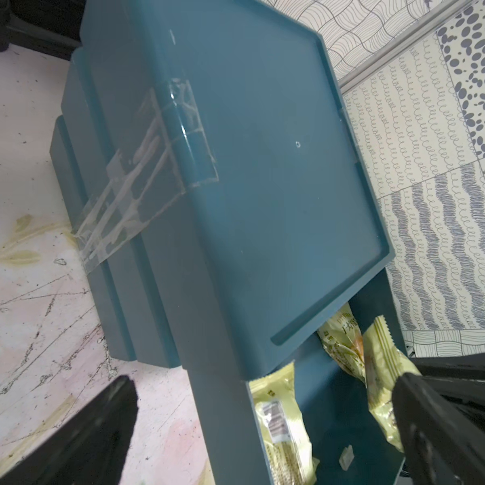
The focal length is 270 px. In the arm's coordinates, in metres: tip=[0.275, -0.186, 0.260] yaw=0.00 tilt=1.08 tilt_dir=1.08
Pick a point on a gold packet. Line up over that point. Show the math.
Gold packet: at (277, 413)
Spot straight below the gripper: (101, 375)
Offset right in the picture ≈ 0.073 m
Offset up in the picture ≈ -0.020 m
Picture right, in the arm's axes = (cos(yaw), sin(yaw)) = (cos(0.00), sin(0.00)) = (1.000, 0.000)
Picture up, in the arm's axes = (-sin(yaw), cos(yaw)) = (0.000, 1.000)
Move = offset right × picture right + offset up × picture up = 0.073 × (1.000, 0.000) + (-0.020) × (0.000, 1.000) = (0.073, -0.020) m
New position = tip + move = (0.275, -0.186) + (0.073, -0.020) = (0.348, -0.206) m
Distance to move = √(0.073² + (-0.020)²) = 0.076 m
Lined up already (within 0.02 m)? 0.076 ≥ 0.02, so no
